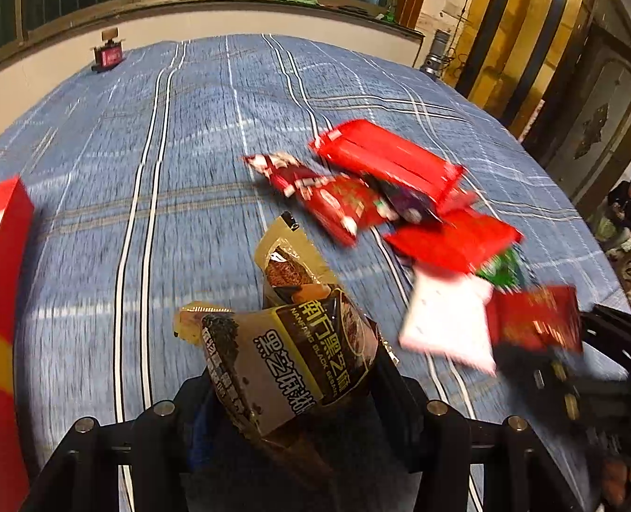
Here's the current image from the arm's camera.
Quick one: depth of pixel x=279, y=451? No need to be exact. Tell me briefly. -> 3 inches from the camera.
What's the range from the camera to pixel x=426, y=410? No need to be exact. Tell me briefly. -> Approximately 3 inches.
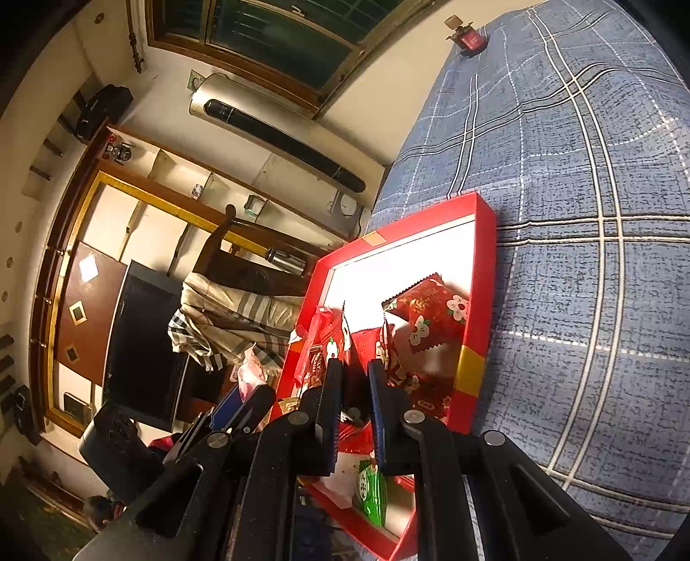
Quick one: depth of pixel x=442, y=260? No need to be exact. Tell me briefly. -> 8 inches from the camera.
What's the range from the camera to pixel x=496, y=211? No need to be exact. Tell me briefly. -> Approximately 8 inches.
